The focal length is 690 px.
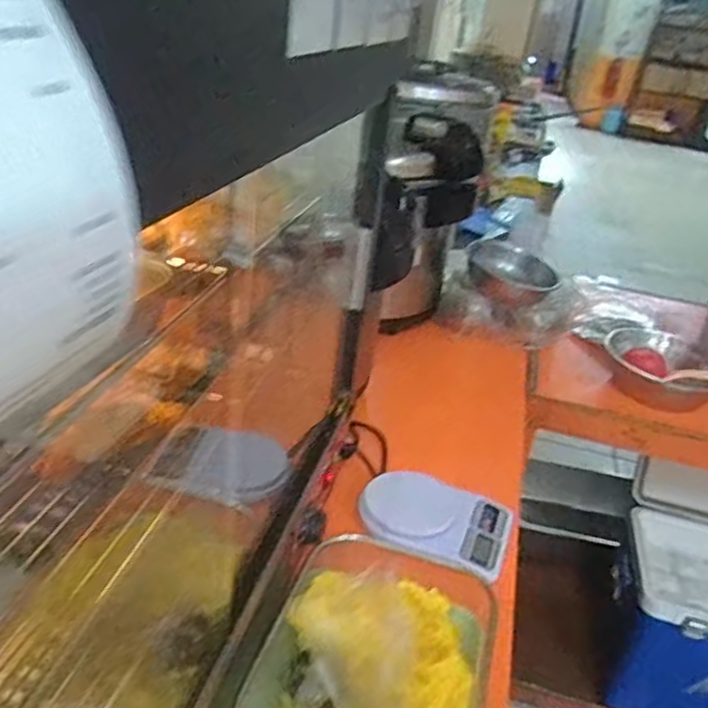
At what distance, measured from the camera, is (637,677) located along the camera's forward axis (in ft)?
5.124

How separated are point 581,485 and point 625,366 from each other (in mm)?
1083

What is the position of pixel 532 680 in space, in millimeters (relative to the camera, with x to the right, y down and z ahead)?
(433, 792, 1665)

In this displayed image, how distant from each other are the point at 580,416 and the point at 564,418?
3.1cm

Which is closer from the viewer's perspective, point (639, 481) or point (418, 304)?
point (418, 304)

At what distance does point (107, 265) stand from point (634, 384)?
1252 millimetres

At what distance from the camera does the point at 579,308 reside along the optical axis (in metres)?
1.526

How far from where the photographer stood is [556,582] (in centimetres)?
180.3

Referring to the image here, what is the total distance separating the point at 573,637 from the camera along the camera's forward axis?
1736 mm

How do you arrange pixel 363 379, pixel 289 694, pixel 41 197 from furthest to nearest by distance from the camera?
pixel 363 379 → pixel 289 694 → pixel 41 197

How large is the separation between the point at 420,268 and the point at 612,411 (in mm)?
466

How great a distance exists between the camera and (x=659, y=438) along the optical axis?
1261mm

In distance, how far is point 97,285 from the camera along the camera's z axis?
0.165 meters

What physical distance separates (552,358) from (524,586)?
2.507ft

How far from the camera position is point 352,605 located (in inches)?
27.87

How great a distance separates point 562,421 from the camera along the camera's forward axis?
51.37 inches

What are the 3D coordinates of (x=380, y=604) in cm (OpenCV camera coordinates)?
(2.7, 25.9, 70.9)

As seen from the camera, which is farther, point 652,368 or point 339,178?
point 652,368

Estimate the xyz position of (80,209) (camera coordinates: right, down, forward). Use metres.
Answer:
(-0.062, -0.033, 0.155)

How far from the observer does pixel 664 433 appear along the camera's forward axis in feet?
4.127

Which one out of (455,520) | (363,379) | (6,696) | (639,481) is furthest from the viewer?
(639,481)

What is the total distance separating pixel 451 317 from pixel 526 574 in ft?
2.537
